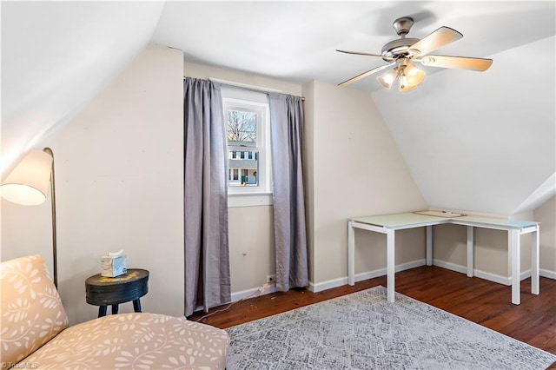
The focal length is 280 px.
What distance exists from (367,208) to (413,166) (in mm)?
941

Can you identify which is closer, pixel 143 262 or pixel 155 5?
pixel 155 5

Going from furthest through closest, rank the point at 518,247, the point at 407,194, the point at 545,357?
1. the point at 407,194
2. the point at 518,247
3. the point at 545,357

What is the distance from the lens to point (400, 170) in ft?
12.8

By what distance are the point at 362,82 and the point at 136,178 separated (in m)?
2.56

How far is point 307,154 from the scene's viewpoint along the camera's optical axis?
10.7 feet

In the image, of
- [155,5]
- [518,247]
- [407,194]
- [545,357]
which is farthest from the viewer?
[407,194]

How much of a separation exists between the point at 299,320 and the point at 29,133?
7.62 ft

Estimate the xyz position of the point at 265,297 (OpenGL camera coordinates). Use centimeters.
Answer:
(-13, -120, -304)

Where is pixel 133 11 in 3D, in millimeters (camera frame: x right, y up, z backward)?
(-626, 750, -1231)

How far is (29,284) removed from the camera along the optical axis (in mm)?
1435

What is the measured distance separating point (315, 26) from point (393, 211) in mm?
2677

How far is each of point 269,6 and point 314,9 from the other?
281 millimetres

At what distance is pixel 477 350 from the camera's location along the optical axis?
2074 mm

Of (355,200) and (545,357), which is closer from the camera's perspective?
(545,357)

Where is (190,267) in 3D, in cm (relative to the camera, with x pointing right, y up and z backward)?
(-79, -75, -257)

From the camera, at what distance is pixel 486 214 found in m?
3.62

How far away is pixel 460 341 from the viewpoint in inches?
86.2

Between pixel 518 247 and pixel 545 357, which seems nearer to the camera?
pixel 545 357

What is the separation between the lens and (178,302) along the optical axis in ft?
7.90

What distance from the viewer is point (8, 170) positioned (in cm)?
154

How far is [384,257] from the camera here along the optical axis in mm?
3768

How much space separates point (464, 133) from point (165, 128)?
9.90 feet
